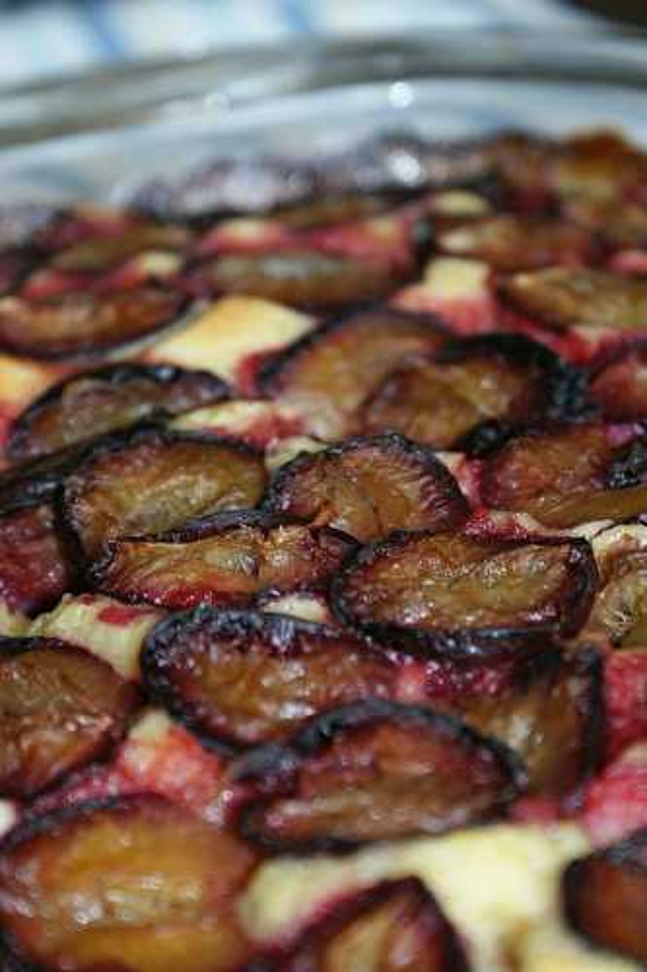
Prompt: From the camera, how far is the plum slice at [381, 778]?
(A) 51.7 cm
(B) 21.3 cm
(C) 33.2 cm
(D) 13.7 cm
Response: (C)

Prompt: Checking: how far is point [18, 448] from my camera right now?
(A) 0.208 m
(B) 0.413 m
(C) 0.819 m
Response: (B)

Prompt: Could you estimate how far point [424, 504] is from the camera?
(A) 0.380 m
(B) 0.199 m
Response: (A)

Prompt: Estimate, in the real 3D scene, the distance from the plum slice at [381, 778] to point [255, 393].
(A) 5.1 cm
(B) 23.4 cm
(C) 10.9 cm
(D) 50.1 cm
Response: (C)

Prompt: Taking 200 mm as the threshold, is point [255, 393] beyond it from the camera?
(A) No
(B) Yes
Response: (B)

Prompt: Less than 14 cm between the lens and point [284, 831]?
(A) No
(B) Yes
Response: (A)

